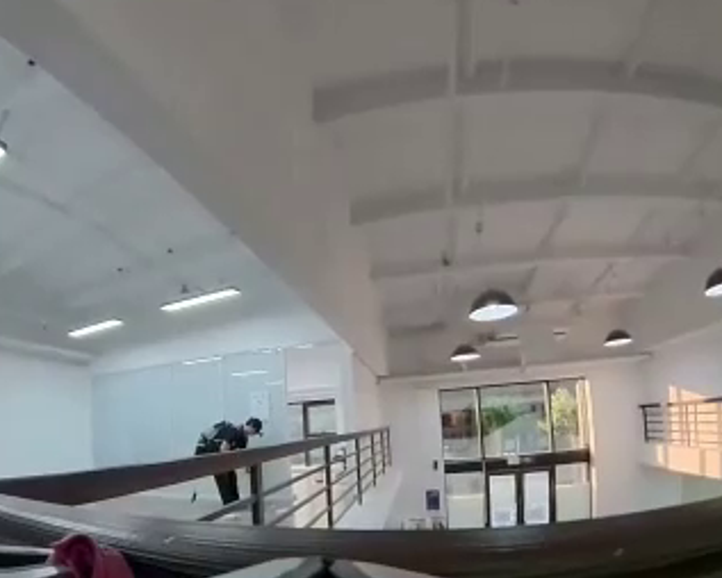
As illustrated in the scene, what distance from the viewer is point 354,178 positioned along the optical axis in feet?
12.785

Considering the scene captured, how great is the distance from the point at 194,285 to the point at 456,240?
392.9cm

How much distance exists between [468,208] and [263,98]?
109.76 inches

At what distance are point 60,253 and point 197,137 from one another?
4315 mm

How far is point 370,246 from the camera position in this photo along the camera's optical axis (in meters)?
5.019

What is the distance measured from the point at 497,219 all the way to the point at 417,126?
74.37 inches

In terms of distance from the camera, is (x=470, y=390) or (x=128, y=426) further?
(x=470, y=390)

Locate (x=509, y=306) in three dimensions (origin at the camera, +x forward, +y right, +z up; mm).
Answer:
(3402, 1483, -124)

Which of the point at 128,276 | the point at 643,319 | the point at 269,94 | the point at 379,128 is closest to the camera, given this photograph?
the point at 269,94

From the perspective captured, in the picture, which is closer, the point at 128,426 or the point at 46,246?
the point at 46,246

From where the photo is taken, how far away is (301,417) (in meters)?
7.759

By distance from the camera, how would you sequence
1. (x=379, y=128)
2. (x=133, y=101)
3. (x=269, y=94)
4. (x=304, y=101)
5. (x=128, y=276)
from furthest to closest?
1. (x=128, y=276)
2. (x=379, y=128)
3. (x=304, y=101)
4. (x=269, y=94)
5. (x=133, y=101)

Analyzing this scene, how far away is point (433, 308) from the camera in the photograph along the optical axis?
6.935m

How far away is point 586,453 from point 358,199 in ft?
23.512

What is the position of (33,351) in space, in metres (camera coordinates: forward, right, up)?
(4.378, -5.568, -0.681)

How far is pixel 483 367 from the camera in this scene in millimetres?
7138

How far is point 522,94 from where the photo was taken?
2.908 metres

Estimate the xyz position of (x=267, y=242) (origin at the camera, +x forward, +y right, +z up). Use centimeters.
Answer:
(199.1, -53.0, 28.2)

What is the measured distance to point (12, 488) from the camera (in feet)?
1.311

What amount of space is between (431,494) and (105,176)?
7668mm

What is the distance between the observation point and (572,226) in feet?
15.359

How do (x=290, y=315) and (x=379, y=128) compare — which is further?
(x=290, y=315)

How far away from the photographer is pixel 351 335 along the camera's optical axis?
425.1 cm
